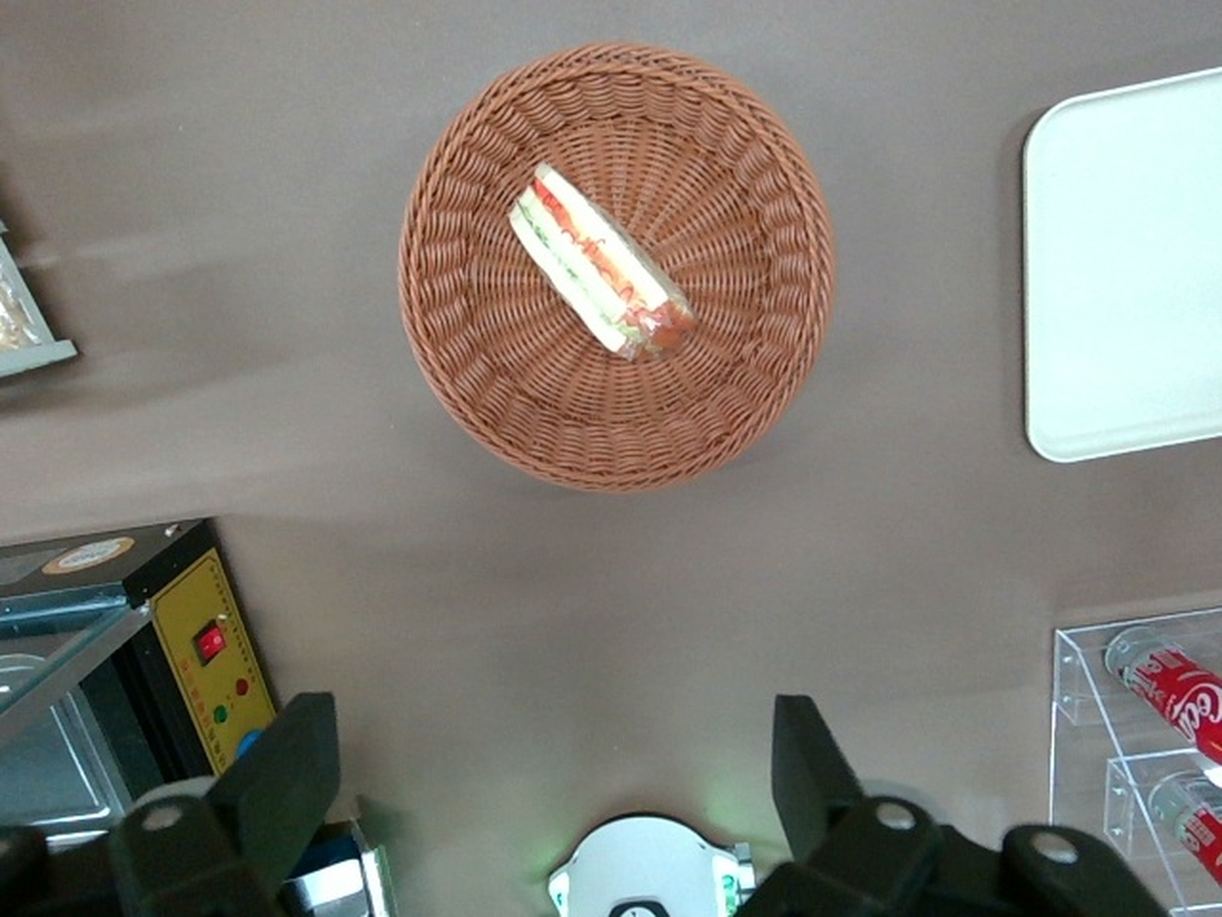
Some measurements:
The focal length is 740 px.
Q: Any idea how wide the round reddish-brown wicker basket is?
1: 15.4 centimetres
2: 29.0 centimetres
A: 2: 29.0 centimetres
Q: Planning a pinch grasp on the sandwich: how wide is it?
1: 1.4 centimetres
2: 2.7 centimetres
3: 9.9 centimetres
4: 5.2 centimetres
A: 4: 5.2 centimetres
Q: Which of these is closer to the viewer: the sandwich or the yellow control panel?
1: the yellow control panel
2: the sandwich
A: 2: the sandwich
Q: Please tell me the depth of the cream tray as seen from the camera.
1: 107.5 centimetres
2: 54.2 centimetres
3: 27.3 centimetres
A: 2: 54.2 centimetres
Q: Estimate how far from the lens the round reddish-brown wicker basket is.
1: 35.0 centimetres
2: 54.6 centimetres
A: 2: 54.6 centimetres
